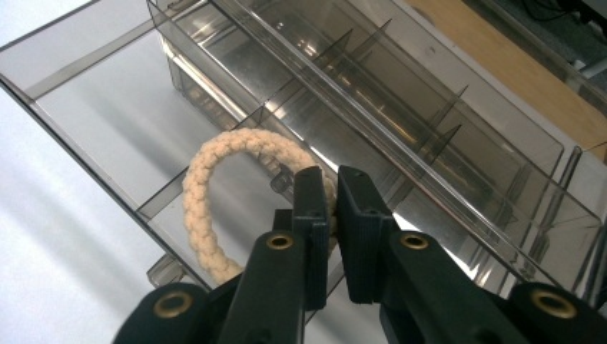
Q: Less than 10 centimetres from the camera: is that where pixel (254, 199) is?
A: no
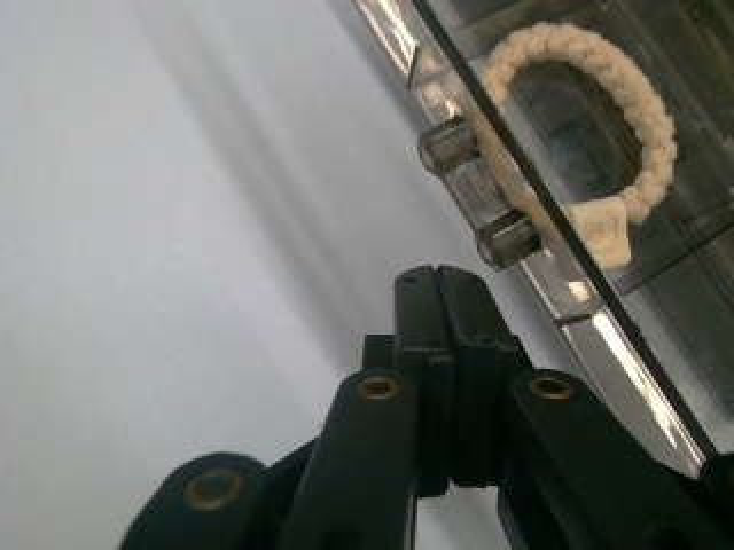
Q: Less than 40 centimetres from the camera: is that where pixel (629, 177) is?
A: yes
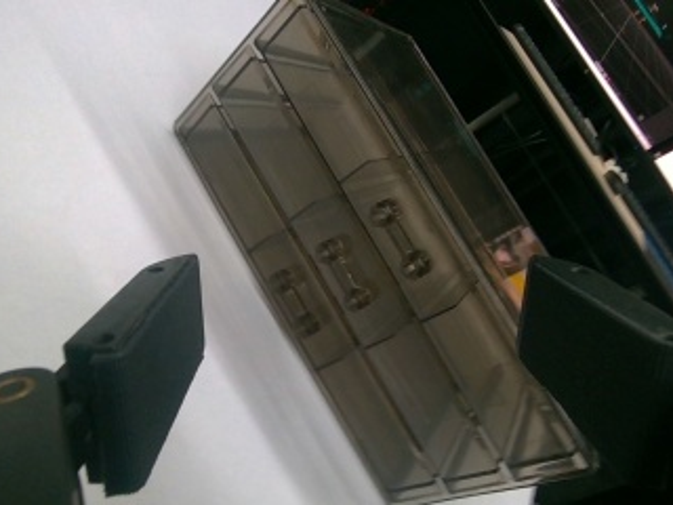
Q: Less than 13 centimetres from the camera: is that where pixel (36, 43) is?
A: no
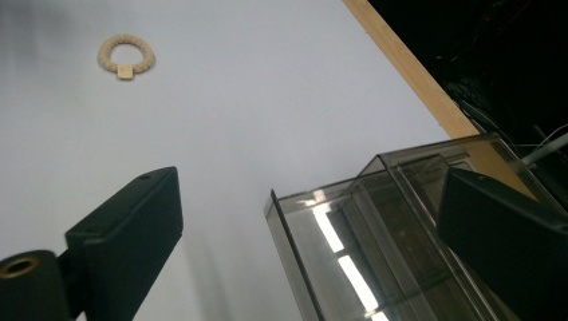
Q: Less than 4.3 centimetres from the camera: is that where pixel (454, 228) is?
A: no
